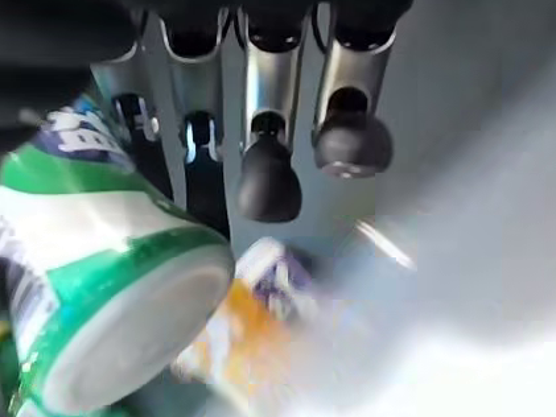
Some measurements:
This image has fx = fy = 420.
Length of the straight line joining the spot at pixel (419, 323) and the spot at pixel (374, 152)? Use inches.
About 4 in apart.
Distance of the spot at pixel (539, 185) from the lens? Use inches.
Its depth is about 7 in.
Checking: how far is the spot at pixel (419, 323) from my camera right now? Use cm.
I'd estimate 19 cm.
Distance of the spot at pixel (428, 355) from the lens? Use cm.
Its depth is about 18 cm.
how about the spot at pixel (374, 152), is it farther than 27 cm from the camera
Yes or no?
No.
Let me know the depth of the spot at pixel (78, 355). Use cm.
It's 8 cm away.
